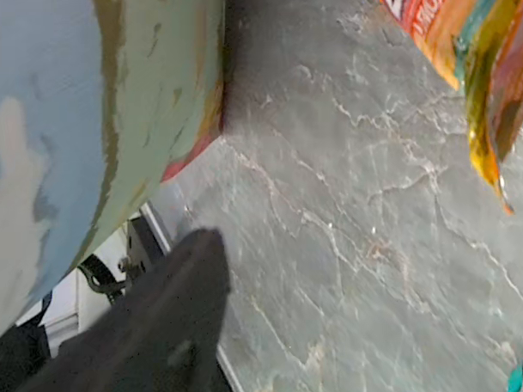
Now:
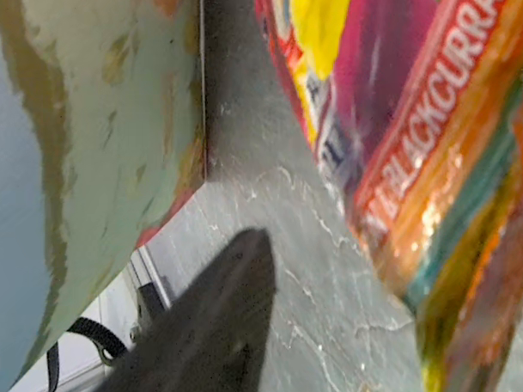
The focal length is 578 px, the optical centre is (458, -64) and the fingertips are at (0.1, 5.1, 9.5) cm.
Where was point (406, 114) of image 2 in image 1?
out of view
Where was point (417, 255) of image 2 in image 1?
[476, 1]
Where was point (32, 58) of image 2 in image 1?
out of view
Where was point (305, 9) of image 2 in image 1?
out of view
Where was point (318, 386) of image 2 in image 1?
[325, 263]
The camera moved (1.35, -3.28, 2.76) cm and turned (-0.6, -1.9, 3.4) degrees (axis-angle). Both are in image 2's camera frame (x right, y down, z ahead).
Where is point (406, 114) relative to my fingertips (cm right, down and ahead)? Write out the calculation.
In image 1: out of view, so can't triangulate
Depth ≈ 8.2 cm
Right of the camera = (x − centre x) × depth / focal length = (406 − 458) × 8.2 / 578 = -0.7 cm
Down from the camera = (y − centre y) × depth / focal length = (114 − (-64)) × 8.2 / 578 = 2.5 cm
Offset = (right, down, depth) − fingertips = (-0.7, 2.5, 8.2) − (0.1, 5.1, 9.5) = (-0.8, -2.6, -1.3) cm
Between the fingers? no
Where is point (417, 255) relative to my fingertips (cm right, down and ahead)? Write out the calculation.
In image 1: (476, 1)
Lens distortion: small
Corrected for the turn = (476, 1) rotated by (0.6, 1.9, -3.4) degrees = (499, -7)
Parallax in y = -7 − 255 = -262 px
Pixels from centre = -7 − (-64) = 57 px
Depth = (focal length × move down − pixels from centre × move ahead) / parallax = (578 × (-3.28) − 57 × 2.76) / (-262) = (-1895.84 − 157.32) / (-262) = -2053.16 / (-262) = 7.8 cm
Right of the camera ≈ -0.6 cm
Down from the camera ≈ 4.1 cm
Offset = (right, down, depth) − fingertips = (-0.6, 4.1, 7.8) − (0.1, 5.1, 9.5) = (-0.7, -1.0, -1.7) cm
Between the fingers? maybe
